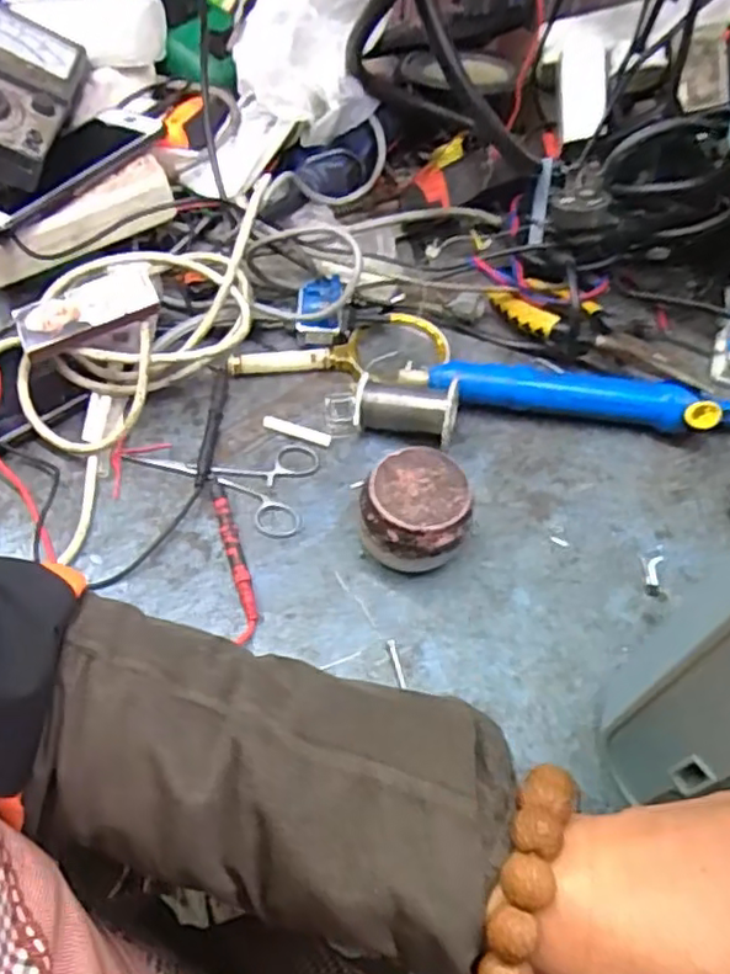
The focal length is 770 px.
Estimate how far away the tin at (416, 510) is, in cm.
44.3
